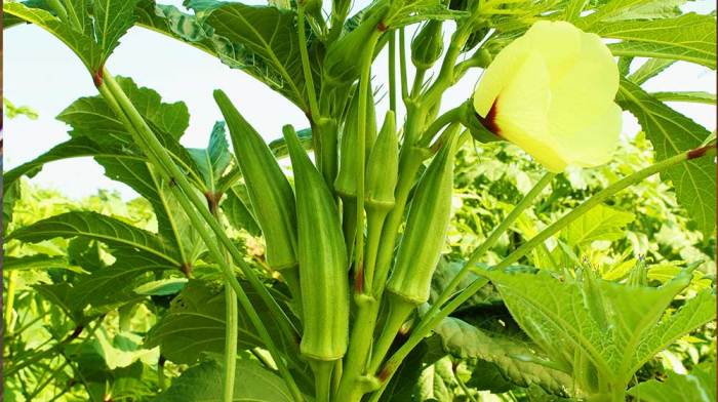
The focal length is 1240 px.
To grasp the yellow okra flower, what opening width is needed in centimeters? Digits only. 7.7
To grasp the flower bud at (428, 45), what opening width is needed in centimeters? Digits only. 1.9
To grasp the green okra pod at (419, 247), what opening width is needed in centimeters? Digits only. 2.3
What size is the green okra pod at (419, 247) along its longest edge in centimeters? Digits only. 14.4
How do the flower bud at (428, 45) and the thick green stalk at (521, 252) compare in size? Which is bigger? thick green stalk
The flower petal at (528, 112), length end to end in centimeters? Digits only. 5.9
Depth estimate for the thick green stalk at (521, 252), please. Give it in centimeters. Digits only. 68.6
Compute the depth of the yellow okra flower in camera coordinates. Give it in centimeters. Digits only. 64.6
